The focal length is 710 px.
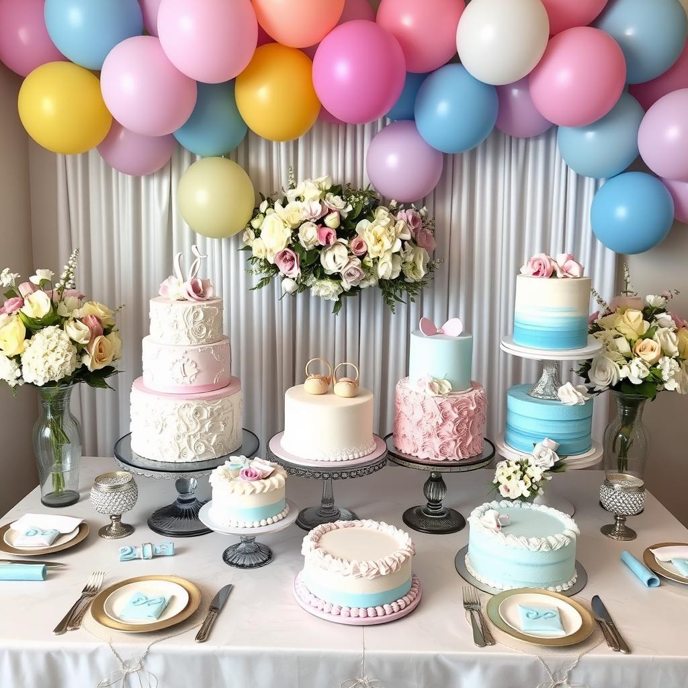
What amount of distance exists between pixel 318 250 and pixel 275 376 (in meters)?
0.64

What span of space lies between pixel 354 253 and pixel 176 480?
0.93m

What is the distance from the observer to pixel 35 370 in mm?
2027

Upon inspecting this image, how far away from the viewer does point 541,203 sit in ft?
8.35

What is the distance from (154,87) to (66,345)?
79 centimetres

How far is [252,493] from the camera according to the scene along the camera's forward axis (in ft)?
5.83

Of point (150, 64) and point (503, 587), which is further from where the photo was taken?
point (150, 64)

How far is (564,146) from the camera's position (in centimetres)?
230

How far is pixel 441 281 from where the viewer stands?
2.62m

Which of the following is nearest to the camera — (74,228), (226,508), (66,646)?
(66,646)

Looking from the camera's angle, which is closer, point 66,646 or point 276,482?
point 66,646

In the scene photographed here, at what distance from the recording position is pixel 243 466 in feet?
6.10

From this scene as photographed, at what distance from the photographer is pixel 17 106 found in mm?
2557

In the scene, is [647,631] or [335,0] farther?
[335,0]

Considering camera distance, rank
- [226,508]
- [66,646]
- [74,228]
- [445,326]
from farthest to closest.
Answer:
1. [74,228]
2. [445,326]
3. [226,508]
4. [66,646]

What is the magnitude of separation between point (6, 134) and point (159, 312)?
1.01 m

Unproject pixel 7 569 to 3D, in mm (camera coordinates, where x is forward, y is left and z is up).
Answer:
(1772, 843, -564)

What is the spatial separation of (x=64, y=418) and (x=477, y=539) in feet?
4.36

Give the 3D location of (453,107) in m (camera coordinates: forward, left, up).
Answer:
(2.13, -0.33, 0.71)

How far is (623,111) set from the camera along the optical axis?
2.18 meters

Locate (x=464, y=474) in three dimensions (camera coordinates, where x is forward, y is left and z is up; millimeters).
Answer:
(2574, -438, -475)

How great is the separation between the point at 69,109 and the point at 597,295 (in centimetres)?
176

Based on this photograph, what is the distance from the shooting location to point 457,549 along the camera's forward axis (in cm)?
199
